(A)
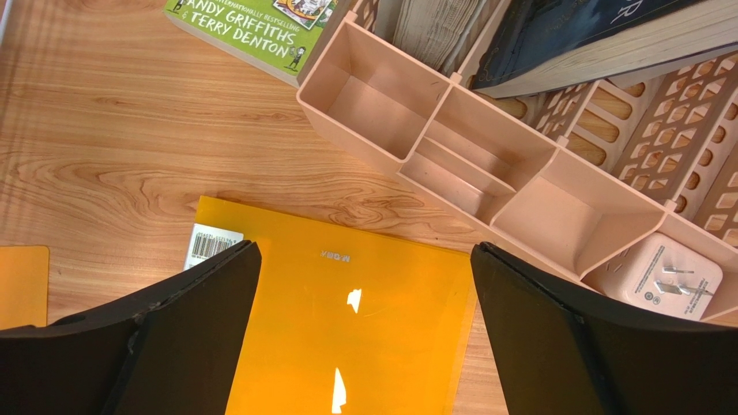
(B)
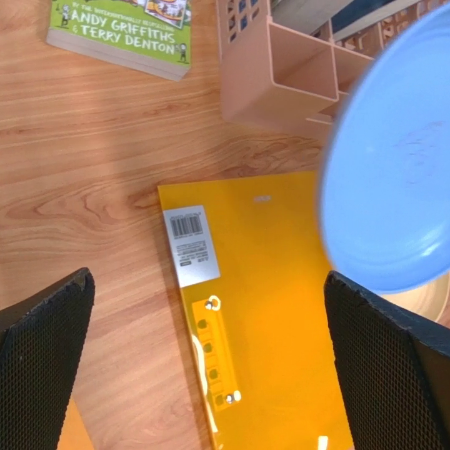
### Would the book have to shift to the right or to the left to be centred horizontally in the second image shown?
right

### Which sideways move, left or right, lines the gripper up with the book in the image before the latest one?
right

